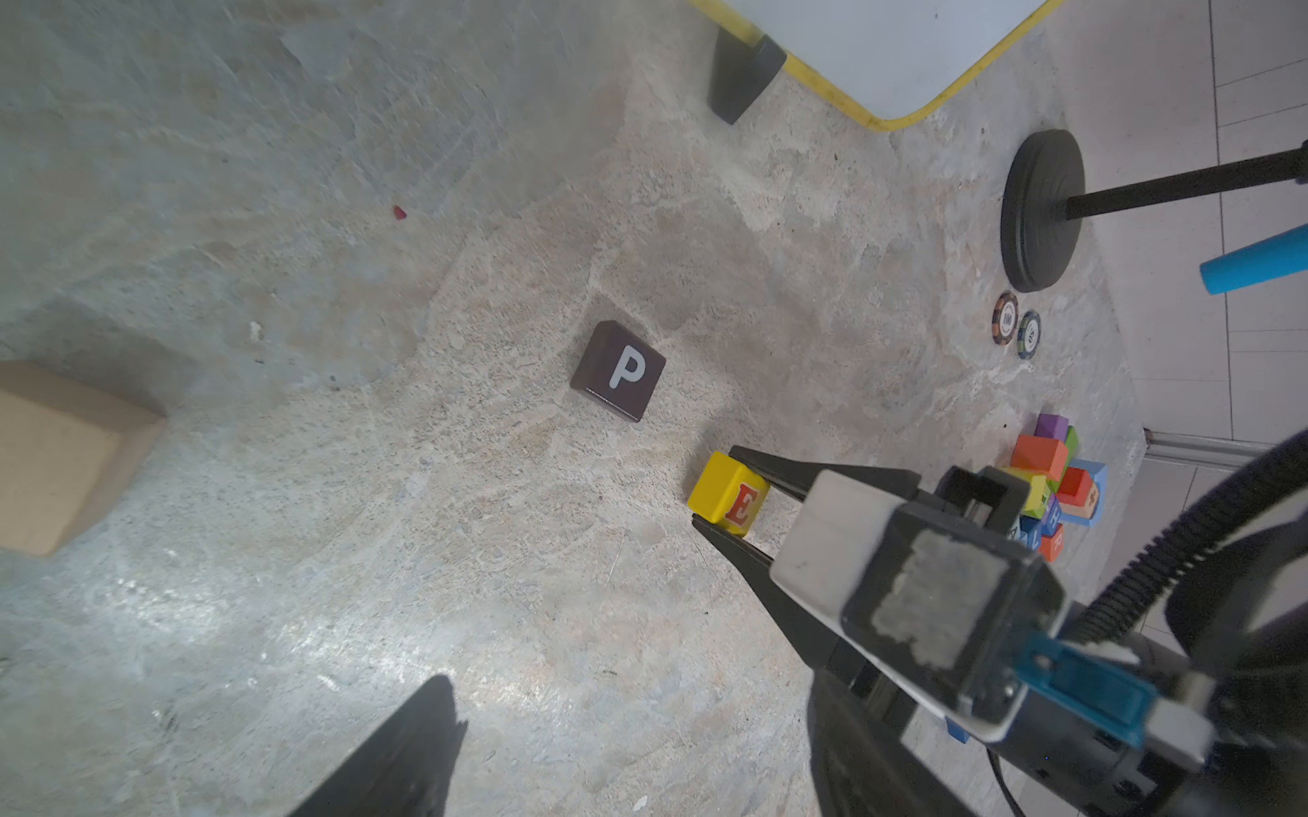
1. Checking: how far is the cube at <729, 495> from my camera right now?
about 20.3 centimetres
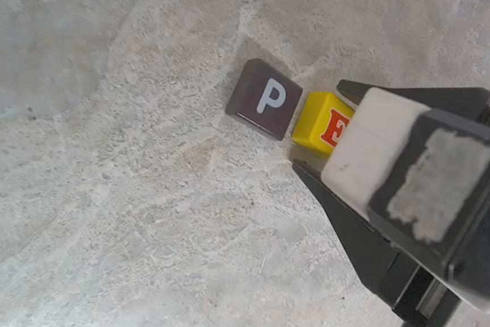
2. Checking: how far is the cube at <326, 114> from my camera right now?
about 20.6 centimetres
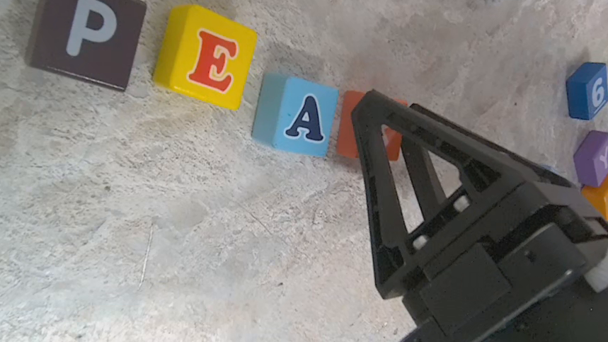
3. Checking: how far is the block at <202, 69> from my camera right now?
about 16.7 centimetres
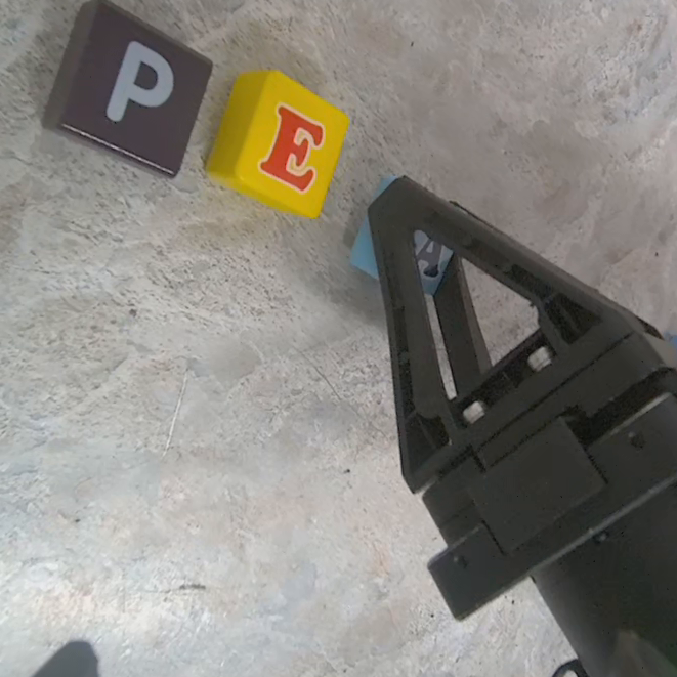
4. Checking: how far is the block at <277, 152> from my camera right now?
about 17.9 centimetres
